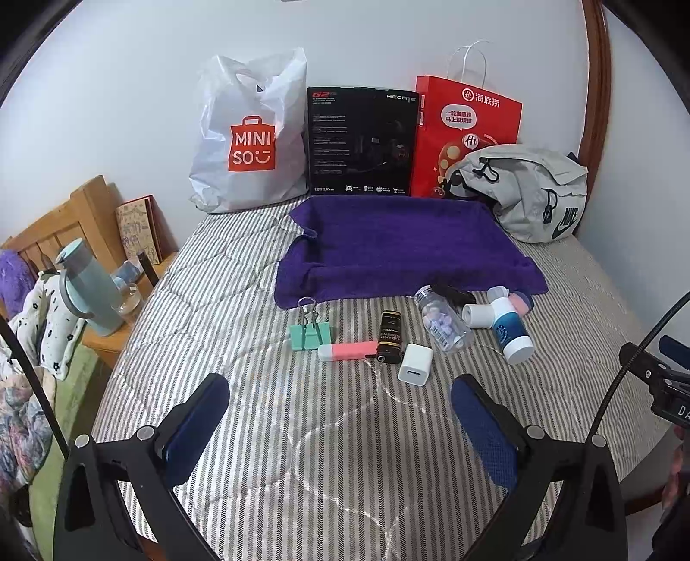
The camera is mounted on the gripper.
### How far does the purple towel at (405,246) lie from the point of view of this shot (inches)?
About 15.4 in.

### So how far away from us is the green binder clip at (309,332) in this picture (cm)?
About 26.9 cm.

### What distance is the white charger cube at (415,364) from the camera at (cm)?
About 22.8 cm.

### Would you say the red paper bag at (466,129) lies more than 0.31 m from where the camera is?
Yes.

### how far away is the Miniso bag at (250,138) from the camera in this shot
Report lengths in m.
About 0.375 m.

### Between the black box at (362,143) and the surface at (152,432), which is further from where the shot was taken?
The black box at (362,143).

